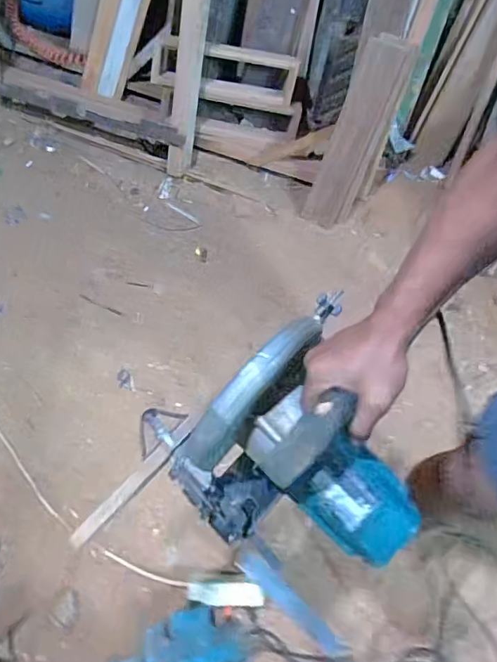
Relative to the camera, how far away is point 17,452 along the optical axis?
50.68 inches

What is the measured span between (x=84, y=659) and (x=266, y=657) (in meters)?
0.373

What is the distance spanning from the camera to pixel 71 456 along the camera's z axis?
4.381 feet

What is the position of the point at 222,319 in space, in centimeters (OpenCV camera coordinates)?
(-9.0, -5.0, 162.6)

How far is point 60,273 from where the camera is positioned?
5.072ft

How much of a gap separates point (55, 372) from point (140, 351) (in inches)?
9.88

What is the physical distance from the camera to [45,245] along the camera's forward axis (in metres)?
1.626

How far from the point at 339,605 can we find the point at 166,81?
1636mm

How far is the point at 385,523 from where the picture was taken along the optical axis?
0.554 metres

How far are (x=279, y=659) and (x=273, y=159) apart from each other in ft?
4.567

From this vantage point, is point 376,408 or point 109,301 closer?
point 376,408

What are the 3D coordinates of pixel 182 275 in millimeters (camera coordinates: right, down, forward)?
(-223, -194, 1629)

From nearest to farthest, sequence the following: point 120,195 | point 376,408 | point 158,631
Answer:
point 376,408
point 158,631
point 120,195

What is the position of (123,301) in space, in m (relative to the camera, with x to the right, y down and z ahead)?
(-0.402, -0.102, 1.556)

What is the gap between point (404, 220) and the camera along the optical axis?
66.54 inches

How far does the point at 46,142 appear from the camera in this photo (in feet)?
5.963

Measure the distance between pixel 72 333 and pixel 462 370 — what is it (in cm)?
111.1

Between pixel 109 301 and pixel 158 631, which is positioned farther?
pixel 109 301

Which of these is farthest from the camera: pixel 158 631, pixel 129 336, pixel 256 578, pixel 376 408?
pixel 129 336

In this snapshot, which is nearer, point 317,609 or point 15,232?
point 317,609

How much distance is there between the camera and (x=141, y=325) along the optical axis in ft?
5.052

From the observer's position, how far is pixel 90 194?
1660mm

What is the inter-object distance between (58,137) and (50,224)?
440 mm
